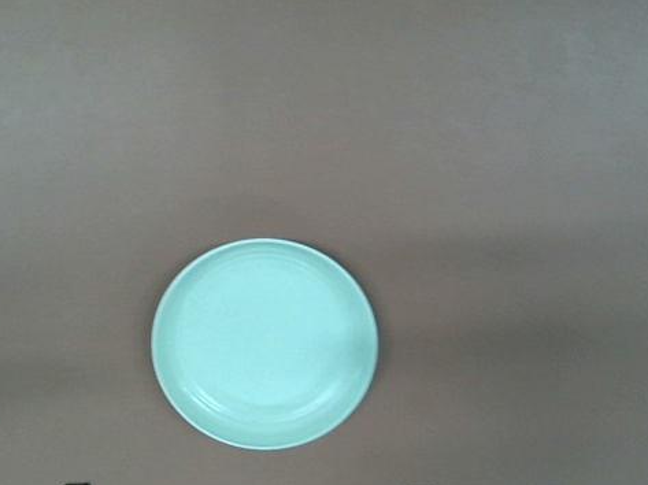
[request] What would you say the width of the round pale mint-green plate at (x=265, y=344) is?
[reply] Something like 19.9 centimetres.
